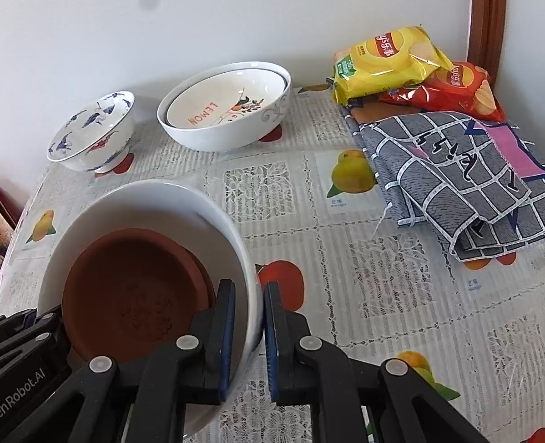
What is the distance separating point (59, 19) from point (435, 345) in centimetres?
70.6

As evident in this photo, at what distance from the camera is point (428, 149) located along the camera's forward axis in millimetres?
276

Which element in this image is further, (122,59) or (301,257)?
(122,59)

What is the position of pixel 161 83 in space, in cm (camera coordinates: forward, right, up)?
(44.4, -20.1, 25.5)

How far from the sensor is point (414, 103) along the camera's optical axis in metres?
0.353

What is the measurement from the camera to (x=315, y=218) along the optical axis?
0.957ft

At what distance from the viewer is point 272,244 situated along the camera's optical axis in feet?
0.927

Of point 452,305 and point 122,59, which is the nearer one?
point 452,305

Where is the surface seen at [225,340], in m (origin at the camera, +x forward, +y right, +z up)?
(0.081, -0.014, -0.037)

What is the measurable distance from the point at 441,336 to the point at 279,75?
0.386 metres

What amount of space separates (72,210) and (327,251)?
0.390 metres

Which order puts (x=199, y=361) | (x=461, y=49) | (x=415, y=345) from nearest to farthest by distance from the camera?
(x=199, y=361) < (x=415, y=345) < (x=461, y=49)

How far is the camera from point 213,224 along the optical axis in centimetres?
11.9

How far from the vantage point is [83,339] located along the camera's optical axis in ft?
0.322

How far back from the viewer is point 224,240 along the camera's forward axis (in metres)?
0.118

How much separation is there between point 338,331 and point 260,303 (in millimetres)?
157

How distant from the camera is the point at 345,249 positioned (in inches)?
10.47
